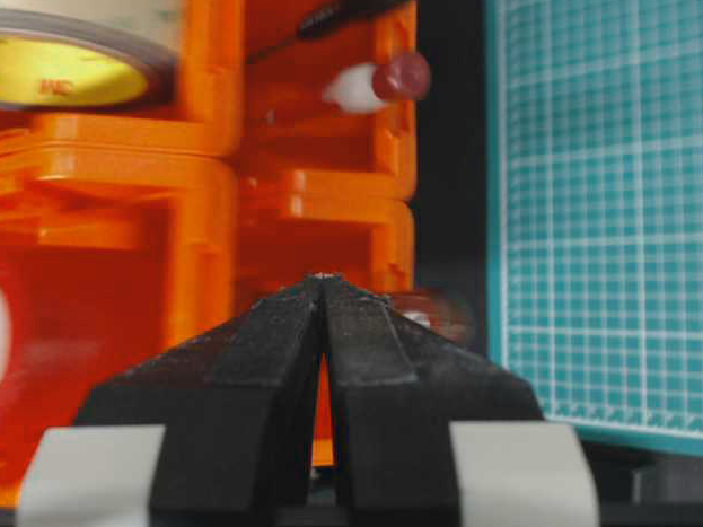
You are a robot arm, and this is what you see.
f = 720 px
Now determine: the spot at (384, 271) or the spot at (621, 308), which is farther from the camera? The spot at (621, 308).
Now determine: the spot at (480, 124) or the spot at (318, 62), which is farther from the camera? The spot at (480, 124).
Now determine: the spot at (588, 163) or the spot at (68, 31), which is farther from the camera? The spot at (588, 163).
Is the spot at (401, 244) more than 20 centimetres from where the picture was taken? Yep.
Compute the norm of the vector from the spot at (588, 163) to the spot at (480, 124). About 7.7 centimetres.
